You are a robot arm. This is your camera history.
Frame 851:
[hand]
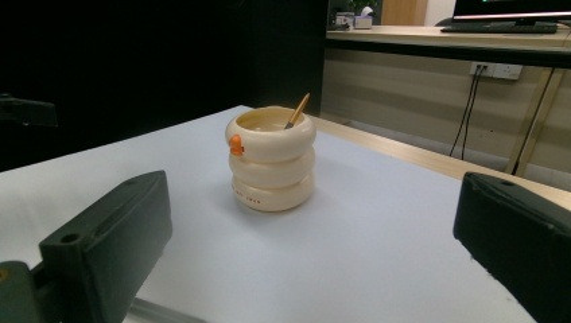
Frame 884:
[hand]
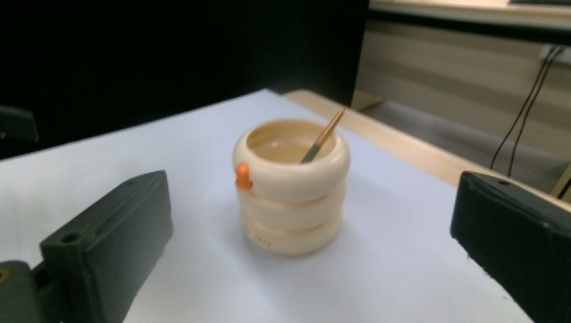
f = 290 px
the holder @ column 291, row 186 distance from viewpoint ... 22 cm
